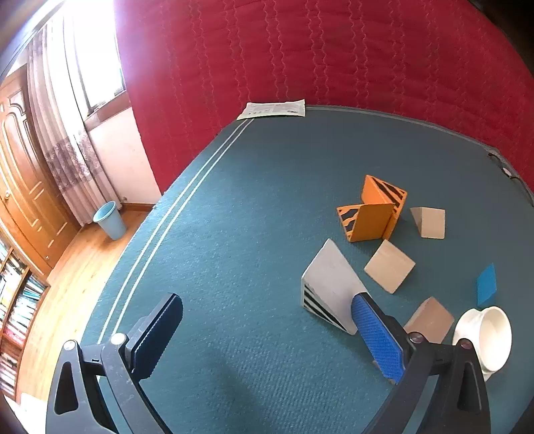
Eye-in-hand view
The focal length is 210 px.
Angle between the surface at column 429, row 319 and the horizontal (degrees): 2°
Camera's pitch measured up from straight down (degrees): 46°
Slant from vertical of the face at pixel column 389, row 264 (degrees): 45°
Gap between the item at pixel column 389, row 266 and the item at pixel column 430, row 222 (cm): 4.8 centimeters
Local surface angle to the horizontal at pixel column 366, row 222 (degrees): 89°
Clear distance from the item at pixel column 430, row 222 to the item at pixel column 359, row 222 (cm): 4.3 centimeters
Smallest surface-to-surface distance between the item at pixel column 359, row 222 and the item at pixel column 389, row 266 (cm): 1.6 centimeters
